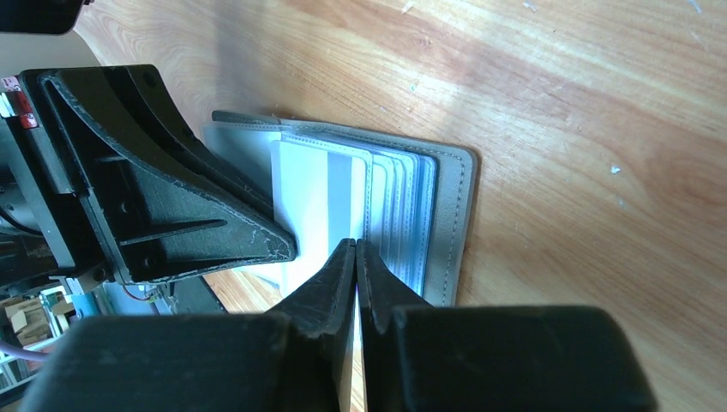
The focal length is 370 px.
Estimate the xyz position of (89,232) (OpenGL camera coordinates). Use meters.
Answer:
(-0.129, -0.013, -0.173)

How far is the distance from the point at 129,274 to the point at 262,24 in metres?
0.14

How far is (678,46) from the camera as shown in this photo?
3.21 inches

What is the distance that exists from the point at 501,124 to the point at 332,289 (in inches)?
2.83

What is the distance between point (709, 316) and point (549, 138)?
58 millimetres

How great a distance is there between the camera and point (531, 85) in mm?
105

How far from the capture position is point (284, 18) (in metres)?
0.17

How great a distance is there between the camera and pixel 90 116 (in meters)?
0.15

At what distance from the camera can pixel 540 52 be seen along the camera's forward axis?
0.10m

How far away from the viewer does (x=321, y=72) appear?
164mm

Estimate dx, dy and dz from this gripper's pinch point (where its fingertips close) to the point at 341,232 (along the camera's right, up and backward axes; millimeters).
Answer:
(-2, 6, -10)

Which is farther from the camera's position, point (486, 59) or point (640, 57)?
point (486, 59)

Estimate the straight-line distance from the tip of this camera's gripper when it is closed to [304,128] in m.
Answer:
0.06

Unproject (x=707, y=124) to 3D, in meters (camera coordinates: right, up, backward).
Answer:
(0.078, 0.018, -0.081)

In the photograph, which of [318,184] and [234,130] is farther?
[234,130]

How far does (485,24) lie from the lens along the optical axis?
0.11 meters

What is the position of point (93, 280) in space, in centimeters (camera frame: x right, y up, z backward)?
(-12.4, -3.5, -16.9)

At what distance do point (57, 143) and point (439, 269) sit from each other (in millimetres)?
163

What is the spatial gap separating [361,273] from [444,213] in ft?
0.14

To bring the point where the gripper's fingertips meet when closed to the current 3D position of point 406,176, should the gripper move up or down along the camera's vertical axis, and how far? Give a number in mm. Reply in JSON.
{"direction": "up", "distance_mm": 28}

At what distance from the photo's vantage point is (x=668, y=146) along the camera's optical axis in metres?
0.09

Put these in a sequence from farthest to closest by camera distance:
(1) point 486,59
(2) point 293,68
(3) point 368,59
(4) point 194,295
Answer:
(4) point 194,295
(2) point 293,68
(3) point 368,59
(1) point 486,59

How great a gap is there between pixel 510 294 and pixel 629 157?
0.06 m

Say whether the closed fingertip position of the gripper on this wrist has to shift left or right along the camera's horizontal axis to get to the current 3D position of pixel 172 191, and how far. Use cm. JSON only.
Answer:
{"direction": "left", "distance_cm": 8.1}

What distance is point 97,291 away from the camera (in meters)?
0.77

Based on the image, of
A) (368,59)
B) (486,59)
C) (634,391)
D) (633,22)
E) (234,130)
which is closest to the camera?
(634,391)
